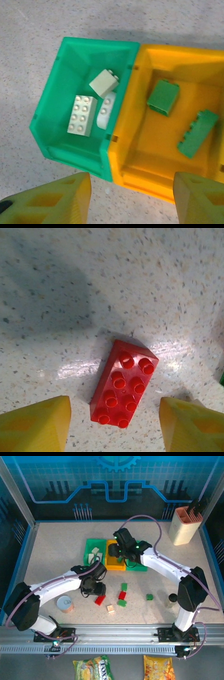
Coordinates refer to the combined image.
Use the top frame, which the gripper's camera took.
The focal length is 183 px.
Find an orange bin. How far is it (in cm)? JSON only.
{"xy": [165, 158], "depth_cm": 25.6}
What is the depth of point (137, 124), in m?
0.251
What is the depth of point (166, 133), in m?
0.265
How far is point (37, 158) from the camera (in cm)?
32.2
